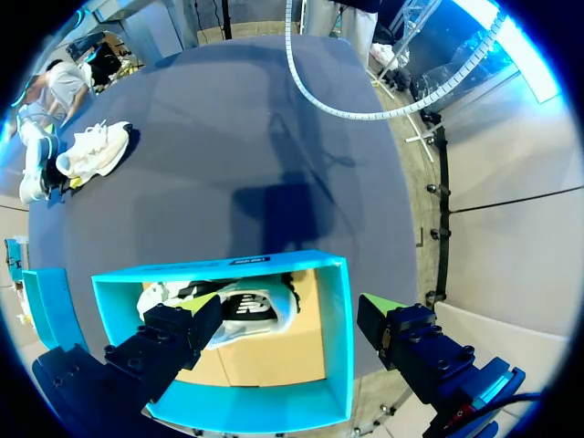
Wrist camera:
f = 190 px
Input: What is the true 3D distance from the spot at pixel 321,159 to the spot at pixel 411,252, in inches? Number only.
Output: 11.0
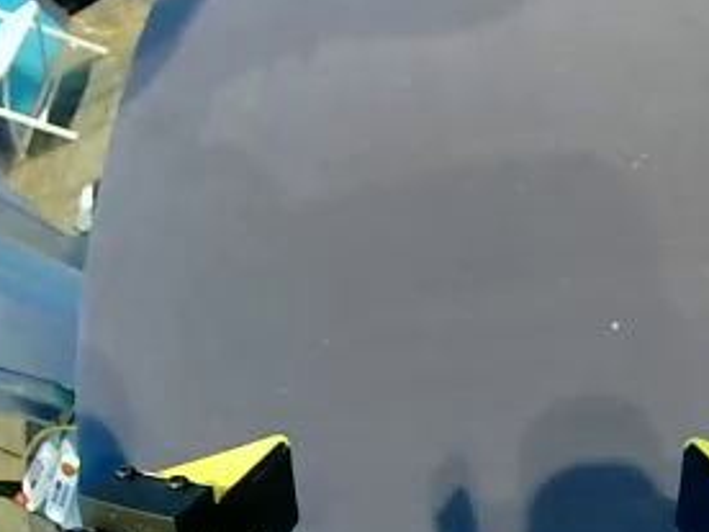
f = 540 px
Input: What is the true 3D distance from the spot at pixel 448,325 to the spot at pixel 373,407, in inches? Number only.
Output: 2.4
